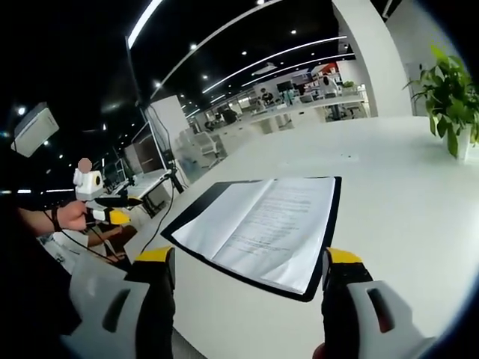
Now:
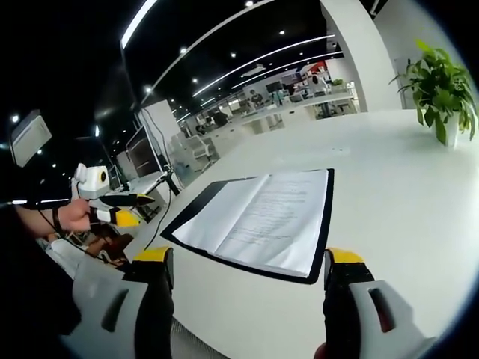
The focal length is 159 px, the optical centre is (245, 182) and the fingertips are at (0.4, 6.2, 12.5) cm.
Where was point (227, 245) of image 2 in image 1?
[224, 253]
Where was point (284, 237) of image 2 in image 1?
[284, 249]
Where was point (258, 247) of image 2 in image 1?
[256, 257]
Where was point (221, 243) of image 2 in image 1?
[219, 250]
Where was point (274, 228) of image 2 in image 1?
[274, 239]
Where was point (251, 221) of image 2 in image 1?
[250, 229]
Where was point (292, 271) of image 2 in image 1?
[288, 288]
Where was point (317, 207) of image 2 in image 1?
[321, 219]
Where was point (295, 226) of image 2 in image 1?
[295, 238]
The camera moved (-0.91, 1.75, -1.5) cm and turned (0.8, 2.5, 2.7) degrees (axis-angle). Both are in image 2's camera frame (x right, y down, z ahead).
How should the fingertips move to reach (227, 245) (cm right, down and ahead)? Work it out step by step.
Match in image 1: (224, 253)
Lens distortion: too large to triangulate
Depth ~ 29.8 cm
Right of the camera ~ -3.7 cm
Down from the camera ~ 12.6 cm
Offset = (right, down, depth) - fingertips = (-3.7, 12.6, 29.8) - (0.4, 6.2, 12.5) = (-4.1, 6.4, 17.3) cm
Between the fingers? no
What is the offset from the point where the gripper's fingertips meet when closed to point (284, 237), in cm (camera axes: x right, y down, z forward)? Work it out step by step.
Match in image 1: (284, 249)
Lens distortion: too large to triangulate
Depth ~ 25.8 cm
Right of the camera ~ 6.8 cm
Down from the camera ~ 9.5 cm
Offset = (right, down, depth) - fingertips = (6.8, 9.5, 25.8) - (0.4, 6.2, 12.5) = (6.4, 3.3, 13.3) cm
Between the fingers? no
